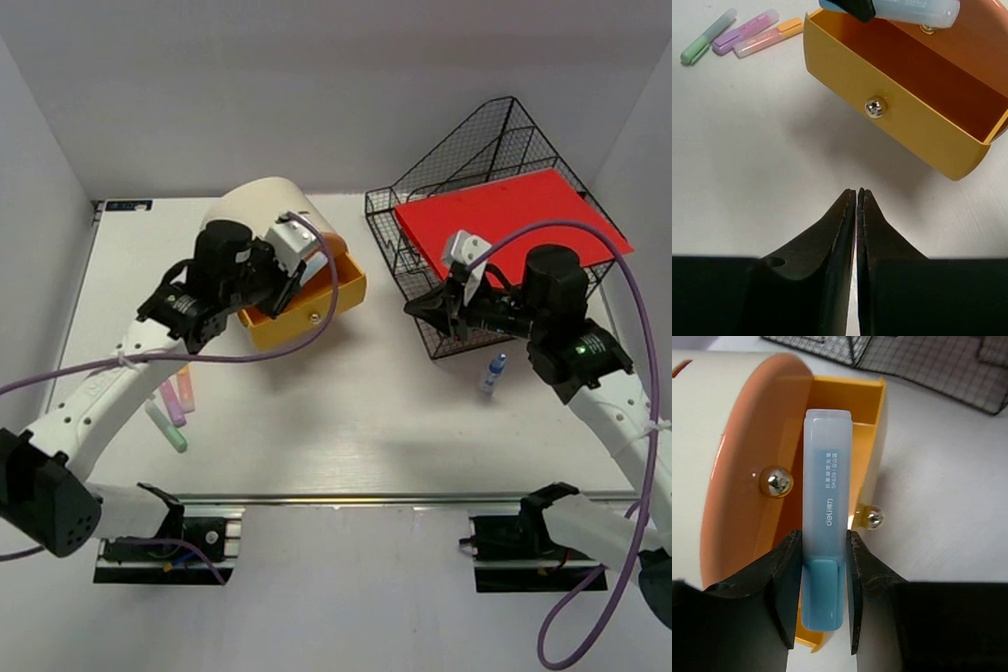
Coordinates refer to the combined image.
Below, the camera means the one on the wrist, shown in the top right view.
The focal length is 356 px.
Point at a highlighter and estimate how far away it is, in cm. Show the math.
Position in the image: (908, 5)
Endpoints: (873, 5), (957, 14)
Apparent size = sqrt((957 - 873)^2 + (14 - 5)^2) = 84 px
Actual size ≈ 6.4 cm
Distance from the camera = focal length * actual size / apparent size = 356 * 6.4 / 84 = 27.1 cm
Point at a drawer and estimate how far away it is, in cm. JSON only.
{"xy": [900, 104], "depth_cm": 34.5}
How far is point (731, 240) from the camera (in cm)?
41.7
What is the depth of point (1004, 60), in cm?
31.4
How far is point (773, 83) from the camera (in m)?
0.525
